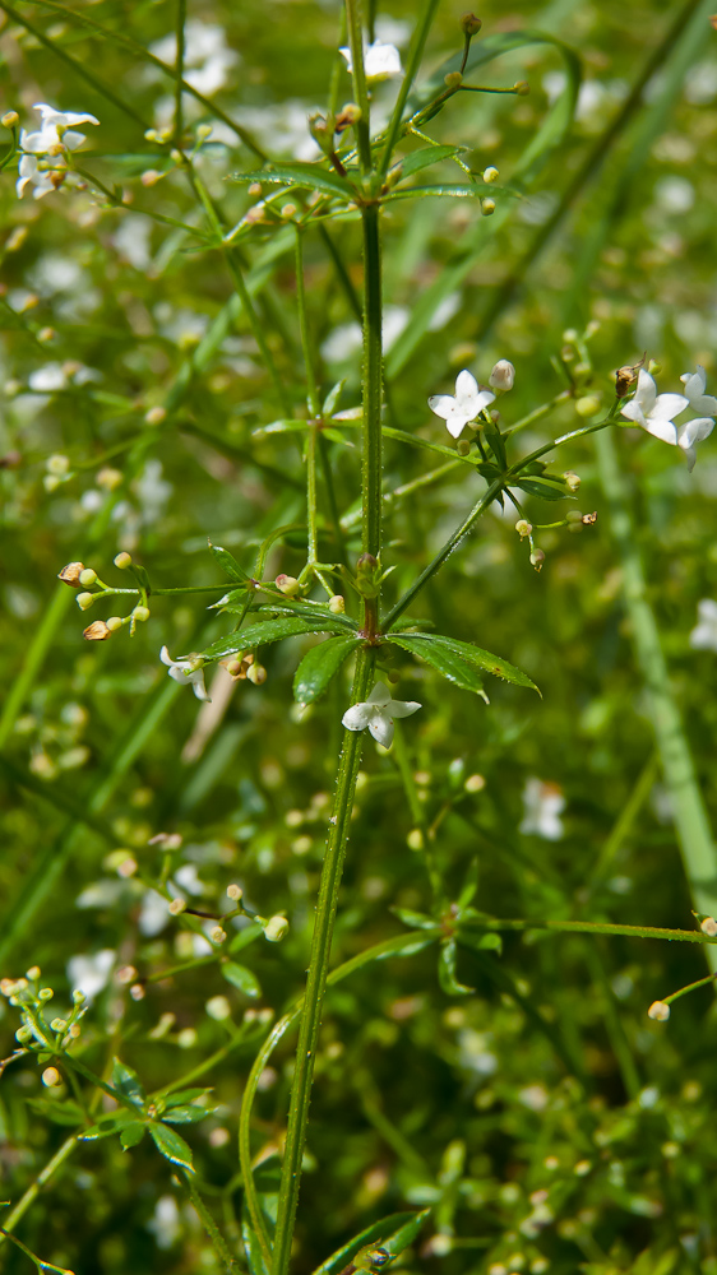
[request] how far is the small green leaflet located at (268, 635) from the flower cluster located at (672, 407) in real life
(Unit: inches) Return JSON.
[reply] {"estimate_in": 1.1}
